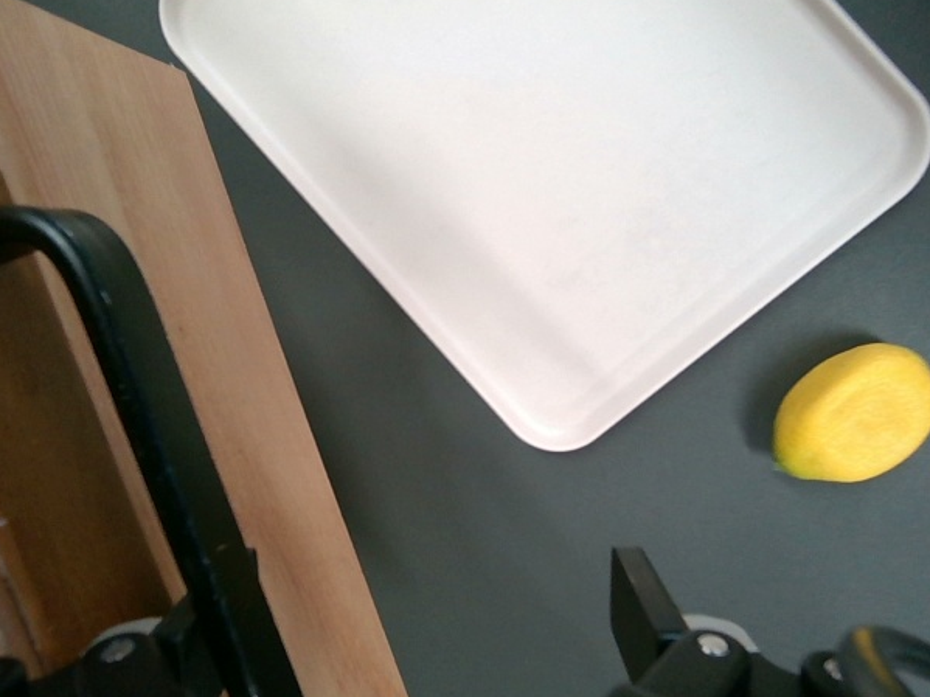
As viewed from the wrist camera, by how much is the handle seen at column 137, row 376 above or below the gripper's line (cm)? Use a full sentence.
In the gripper's own frame, the handle seen at column 137, row 376's up/down displacement from the approach line is 5.6 cm up.
What's the lateral misalignment of the handle seen at column 137, row 376 relative to the jaws (cm)? Use a full sentence.
I need to move sideways to line up with the handle seen at column 137, row 376, and the move is 4.7 cm left.
whats the distance gripper tips -> the yellow lemon seen at column 860, row 413
Report lengths in cm. Use a full sentence.
The distance from the fingertips to the yellow lemon seen at column 860, row 413 is 24.8 cm.
How much more forward travel do the fingers need to be level with the cream tray seen at column 553, row 182 (cm)? Use a full sentence.
The approach-axis offset between the TCP and the cream tray seen at column 553, row 182 is 20.4 cm.
Determine the left-right offset of the cream tray seen at column 553, row 182 from the fingertips. Report lengths in cm. Use a full sentence.
The sideways correction needed to align the end effector with the cream tray seen at column 553, row 182 is 5.8 cm right.
